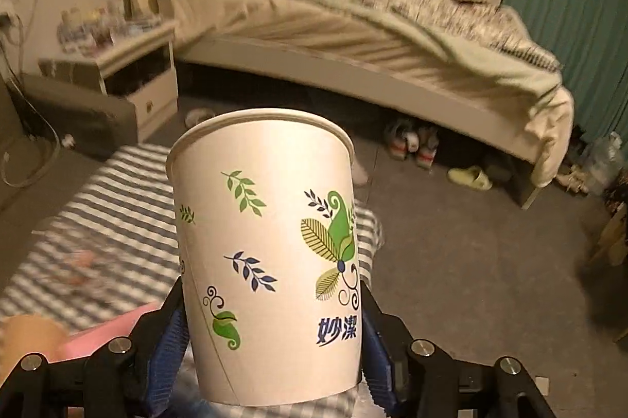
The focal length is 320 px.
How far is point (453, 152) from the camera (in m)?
1.402
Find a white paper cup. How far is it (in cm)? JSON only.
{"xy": [261, 181], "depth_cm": 8.4}
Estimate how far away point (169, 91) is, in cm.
133.3
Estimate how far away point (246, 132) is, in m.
0.087
